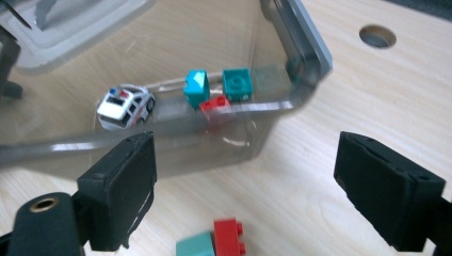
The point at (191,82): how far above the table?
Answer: 37 mm
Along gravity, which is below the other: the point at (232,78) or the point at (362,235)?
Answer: the point at (362,235)
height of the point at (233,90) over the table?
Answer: 22 mm
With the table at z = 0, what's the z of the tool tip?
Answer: 138 mm
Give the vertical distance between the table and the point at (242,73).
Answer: 24 mm
